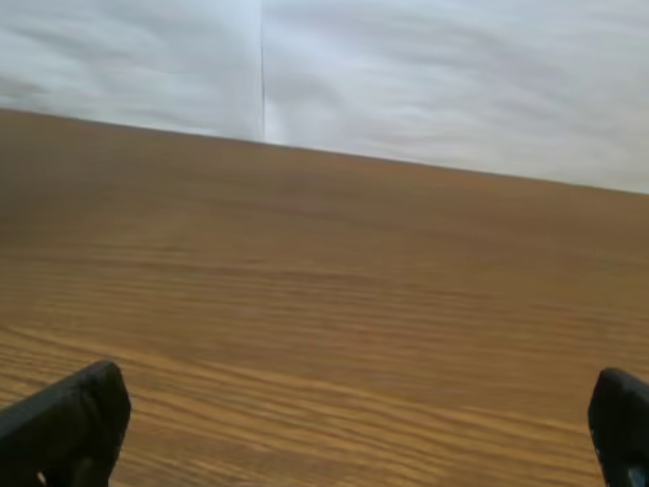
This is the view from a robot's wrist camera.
Operator: Range to the spot at pixel 407,196?
Robot: 54.5 cm.
Operator: Give me the direct distance from the spot at pixel 627,263 to the spot at pixel 271,204.
Robot: approx 36.5 cm
Operator: For this image, determine the depth of the spot at pixel 452,429.
Robot: It's roughly 28.8 cm from the lens.
